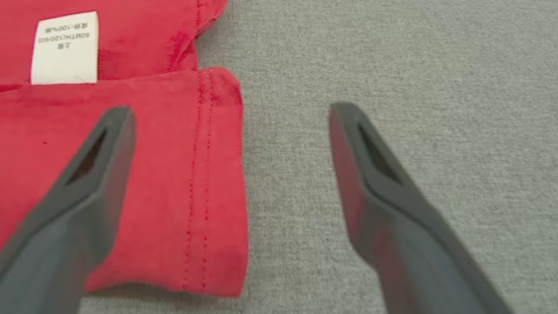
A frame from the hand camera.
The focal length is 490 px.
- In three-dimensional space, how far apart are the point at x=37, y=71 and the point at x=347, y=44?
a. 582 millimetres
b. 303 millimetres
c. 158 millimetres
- c. 158 millimetres
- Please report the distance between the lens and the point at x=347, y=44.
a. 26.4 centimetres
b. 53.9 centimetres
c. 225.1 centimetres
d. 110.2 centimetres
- a. 26.4 centimetres
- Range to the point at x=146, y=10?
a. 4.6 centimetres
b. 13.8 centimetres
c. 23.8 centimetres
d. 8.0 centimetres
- c. 23.8 centimetres
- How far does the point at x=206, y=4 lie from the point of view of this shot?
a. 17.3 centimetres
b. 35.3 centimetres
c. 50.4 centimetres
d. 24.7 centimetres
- d. 24.7 centimetres
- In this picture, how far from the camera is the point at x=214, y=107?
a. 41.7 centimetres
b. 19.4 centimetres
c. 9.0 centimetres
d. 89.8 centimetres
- b. 19.4 centimetres
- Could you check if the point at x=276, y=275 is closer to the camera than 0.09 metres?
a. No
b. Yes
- a. No
